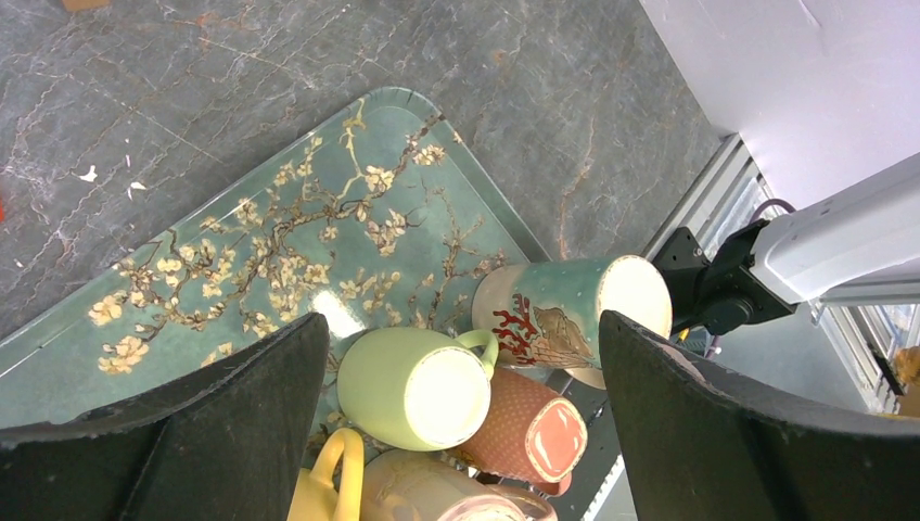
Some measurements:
**Which object is more distant from the gripper's fingertips, the blossom-patterned tray located at (359, 232) or the yellow mug located at (317, 494)?**
blossom-patterned tray

**Considering only the image's vertical axis, to reach the green mug located at (413, 385), which way does the yellow mug located at (317, 494) need to move?**
up

**To line up with the green mug located at (413, 385), should the gripper head left or head right?**
left

